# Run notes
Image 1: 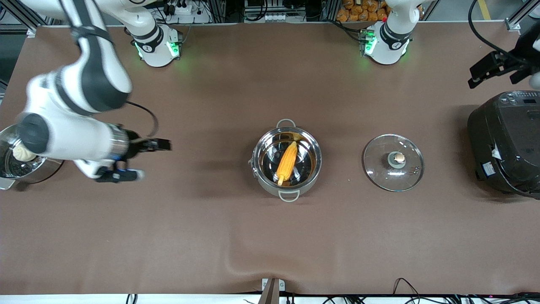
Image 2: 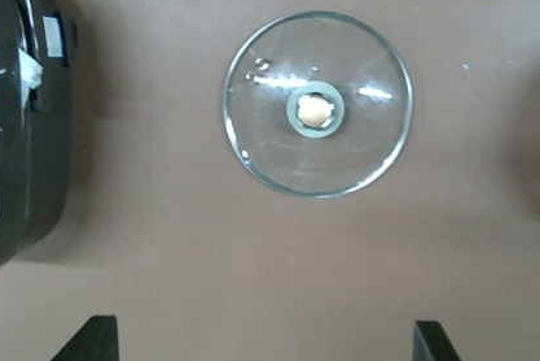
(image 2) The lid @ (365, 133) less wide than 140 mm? No.
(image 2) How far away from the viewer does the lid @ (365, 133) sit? Approx. 656 mm.
